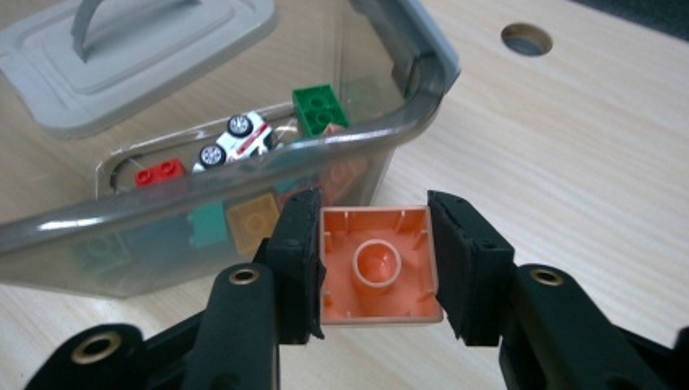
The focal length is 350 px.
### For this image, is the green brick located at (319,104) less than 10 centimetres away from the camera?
no

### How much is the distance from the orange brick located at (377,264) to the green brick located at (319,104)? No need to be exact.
21 centimetres

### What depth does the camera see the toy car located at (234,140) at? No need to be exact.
23 centimetres

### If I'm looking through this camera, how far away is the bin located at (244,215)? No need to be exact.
17 centimetres

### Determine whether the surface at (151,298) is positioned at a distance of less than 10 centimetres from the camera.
no

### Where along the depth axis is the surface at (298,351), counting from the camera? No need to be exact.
21 centimetres

